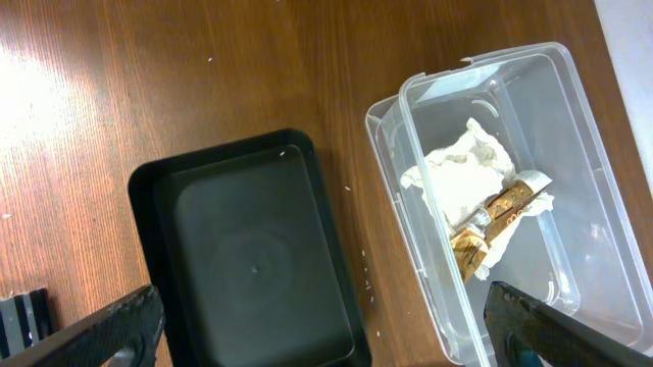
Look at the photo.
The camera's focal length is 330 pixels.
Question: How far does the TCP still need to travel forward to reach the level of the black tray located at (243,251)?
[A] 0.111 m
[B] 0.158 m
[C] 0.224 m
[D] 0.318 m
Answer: [C]

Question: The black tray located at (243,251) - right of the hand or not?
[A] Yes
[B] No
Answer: [B]

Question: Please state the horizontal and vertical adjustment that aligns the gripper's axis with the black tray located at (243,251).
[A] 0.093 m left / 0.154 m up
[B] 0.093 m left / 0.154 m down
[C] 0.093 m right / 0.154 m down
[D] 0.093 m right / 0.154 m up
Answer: [B]

